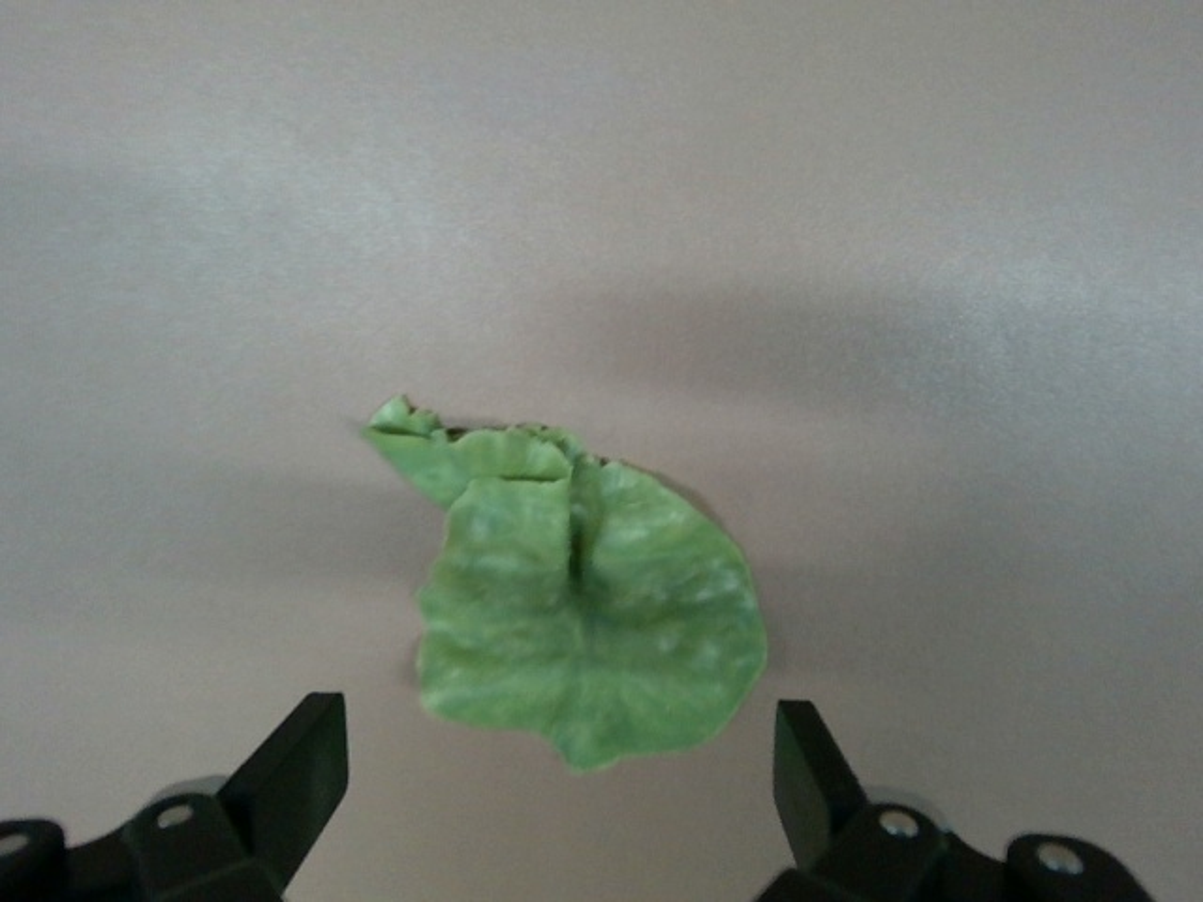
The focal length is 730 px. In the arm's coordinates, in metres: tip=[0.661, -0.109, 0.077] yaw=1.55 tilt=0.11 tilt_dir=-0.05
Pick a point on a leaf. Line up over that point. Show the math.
Leaf: pixel (581, 602)
Spot straight below the gripper: (575, 613)
Error right in the image ≈ 0.002 m
Error up in the image ≈ 0.003 m
Image right, in the arm's axes = (cos(yaw), sin(yaw)) = (cos(1.55), sin(1.55)) = (0.021, 1.000)
Image up, in the arm's axes = (-sin(yaw), cos(yaw)) = (-1.000, 0.021)
Move = error right * image right + error up * image up = 0.002 * (0.021, 1.000) + 0.003 * (-1.000, 0.021) = (-0.003, 0.002) m
New position = tip + move = (0.661, -0.109) + (-0.003, 0.002) = (0.658, -0.107) m
Distance to move = sqrt((-0.003)^2 + 0.002^2) = 0.004 m
Lined up already (within 0.02 m)? 0.004 < 0.02, so yes
